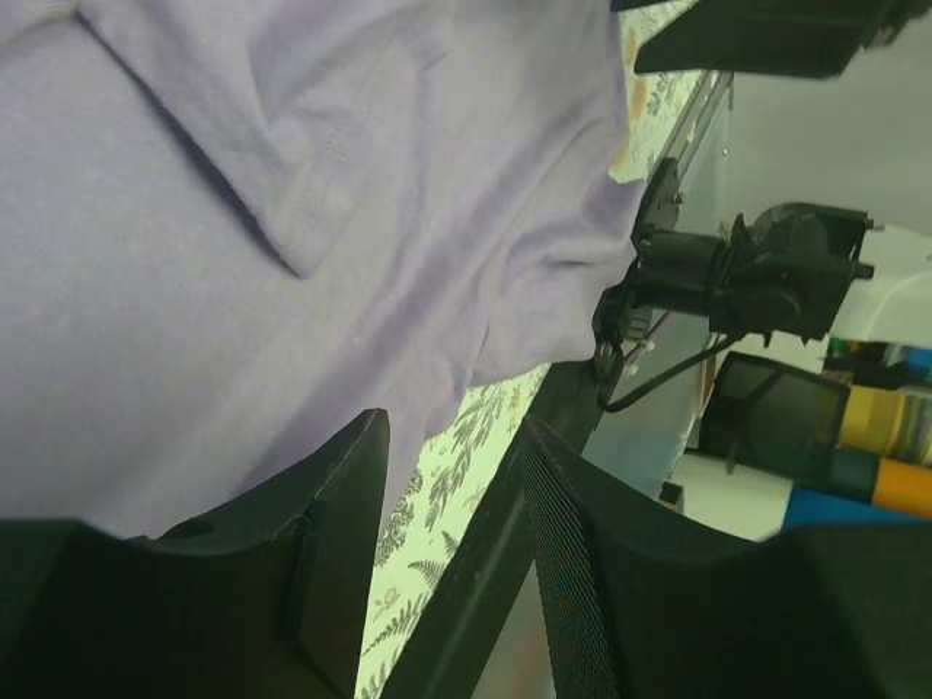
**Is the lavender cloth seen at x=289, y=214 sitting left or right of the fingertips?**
Left, as far as I can tell.

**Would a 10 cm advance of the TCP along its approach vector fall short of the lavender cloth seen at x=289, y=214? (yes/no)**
no

